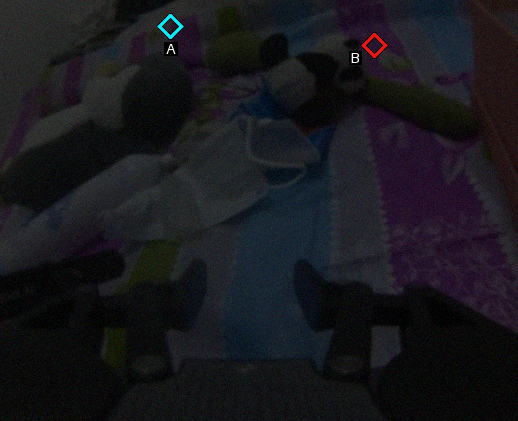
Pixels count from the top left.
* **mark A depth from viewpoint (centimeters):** 56.7
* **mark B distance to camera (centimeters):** 39.6
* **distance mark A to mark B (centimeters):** 39.2
